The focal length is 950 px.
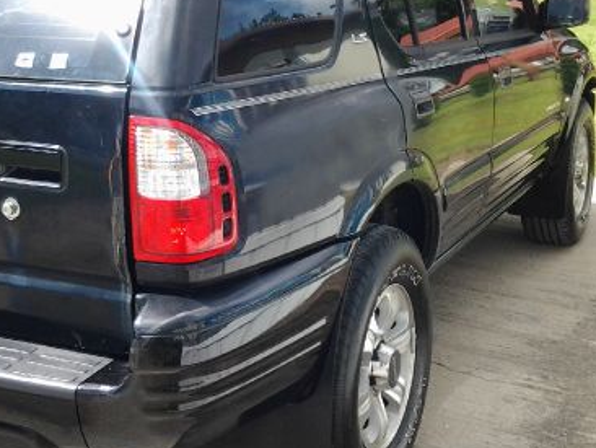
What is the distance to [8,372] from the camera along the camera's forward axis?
2098 mm

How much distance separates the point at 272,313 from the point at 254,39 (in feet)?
2.24

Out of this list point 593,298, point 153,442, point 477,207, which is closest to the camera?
point 153,442

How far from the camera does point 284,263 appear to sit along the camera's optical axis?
7.91 ft

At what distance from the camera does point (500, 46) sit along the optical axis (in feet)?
13.5

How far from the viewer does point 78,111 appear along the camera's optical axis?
211 cm

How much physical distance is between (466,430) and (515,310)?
1.29m

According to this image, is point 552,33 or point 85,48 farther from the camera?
point 552,33

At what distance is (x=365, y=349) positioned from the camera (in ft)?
9.29

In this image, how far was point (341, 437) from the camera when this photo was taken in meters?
2.64

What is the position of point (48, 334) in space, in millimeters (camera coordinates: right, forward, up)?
(-597, 2256, -265)

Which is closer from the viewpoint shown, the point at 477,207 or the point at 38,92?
the point at 38,92

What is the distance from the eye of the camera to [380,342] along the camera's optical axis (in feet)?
9.67

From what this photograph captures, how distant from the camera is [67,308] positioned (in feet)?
7.25

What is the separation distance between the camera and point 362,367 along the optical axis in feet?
9.18

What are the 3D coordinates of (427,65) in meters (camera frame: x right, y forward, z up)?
(0.44, 3.23, 0.54)

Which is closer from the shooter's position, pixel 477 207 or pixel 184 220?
pixel 184 220

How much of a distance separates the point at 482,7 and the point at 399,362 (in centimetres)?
176

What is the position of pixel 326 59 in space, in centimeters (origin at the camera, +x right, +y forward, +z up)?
(8, 264, 46)

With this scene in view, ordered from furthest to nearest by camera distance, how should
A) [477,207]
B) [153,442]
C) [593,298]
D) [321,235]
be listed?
[593,298], [477,207], [321,235], [153,442]

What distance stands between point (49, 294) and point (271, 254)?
0.54 metres

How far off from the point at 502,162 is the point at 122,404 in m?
2.50

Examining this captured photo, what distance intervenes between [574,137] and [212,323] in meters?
3.69
